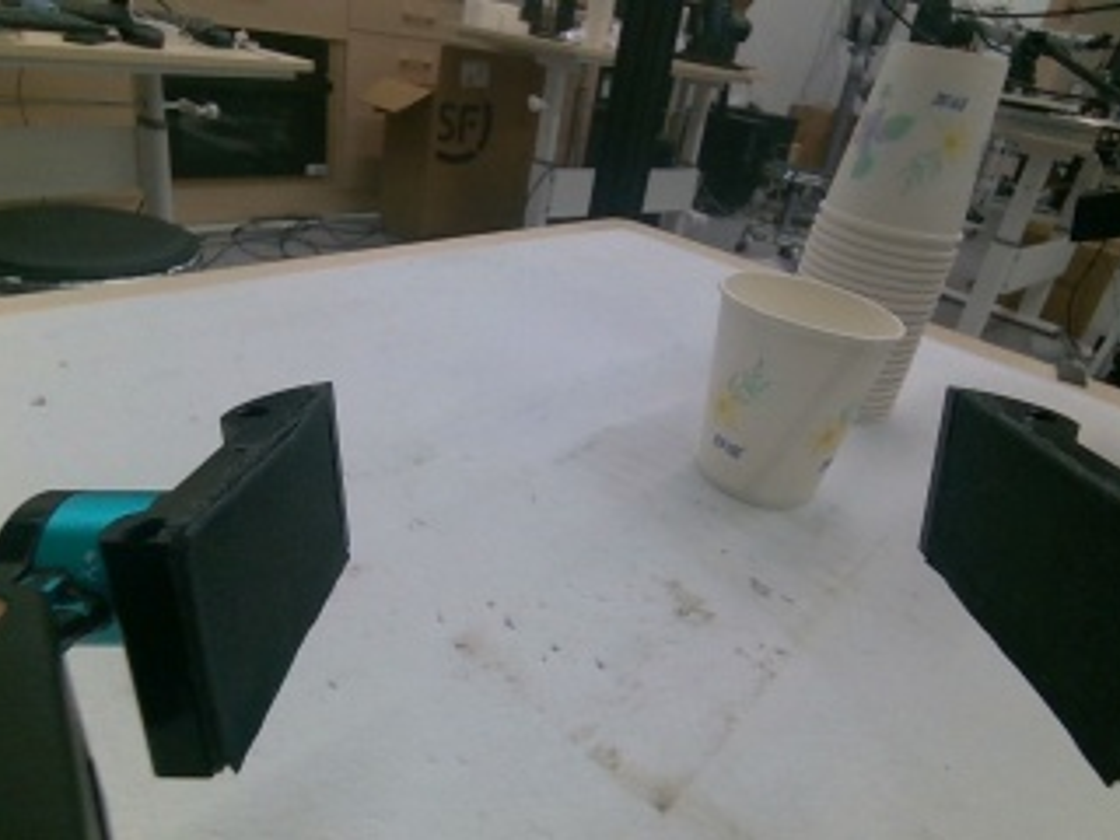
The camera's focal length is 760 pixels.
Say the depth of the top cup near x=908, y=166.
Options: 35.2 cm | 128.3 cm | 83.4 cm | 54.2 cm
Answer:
35.2 cm
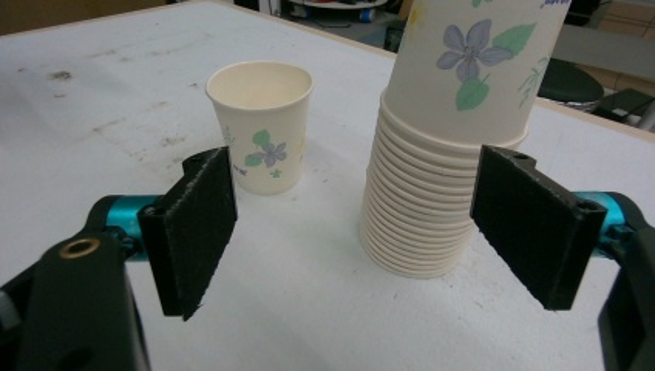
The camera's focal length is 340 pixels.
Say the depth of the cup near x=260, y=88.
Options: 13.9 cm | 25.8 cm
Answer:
25.8 cm
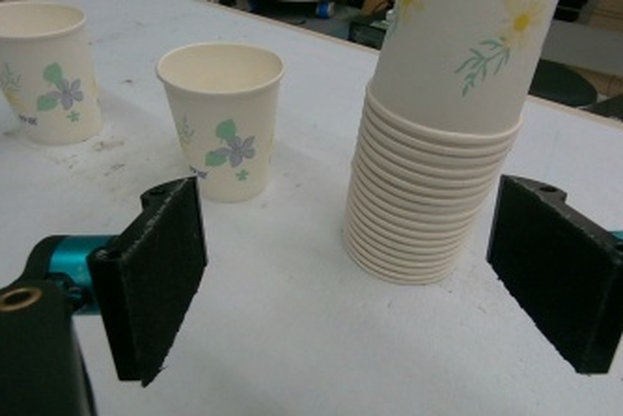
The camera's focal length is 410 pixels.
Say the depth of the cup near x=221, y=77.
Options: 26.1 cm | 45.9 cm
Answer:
26.1 cm
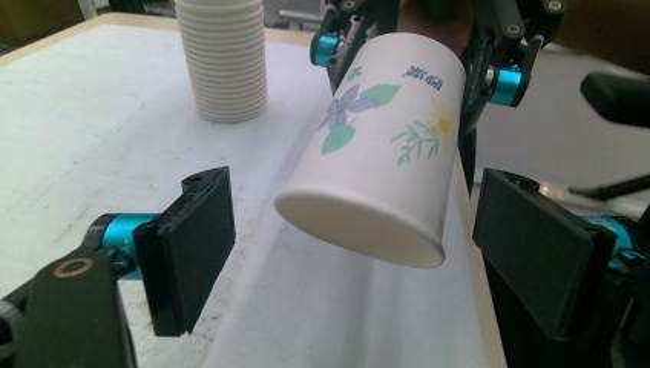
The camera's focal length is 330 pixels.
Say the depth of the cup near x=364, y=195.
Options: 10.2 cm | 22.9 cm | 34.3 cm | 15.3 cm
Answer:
10.2 cm
